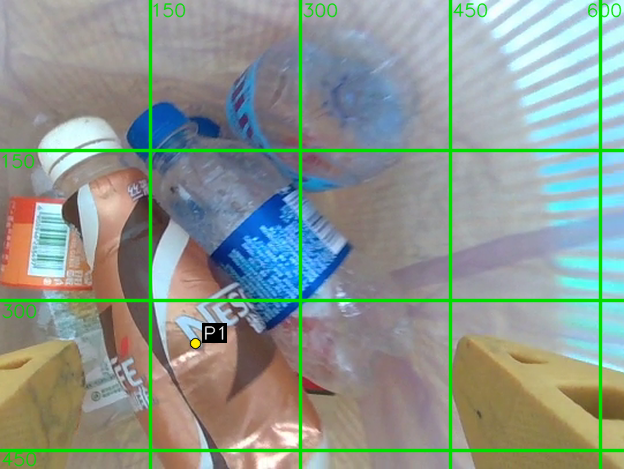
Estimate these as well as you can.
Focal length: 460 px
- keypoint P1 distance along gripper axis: 4.9 centimeters
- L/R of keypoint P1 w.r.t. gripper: left
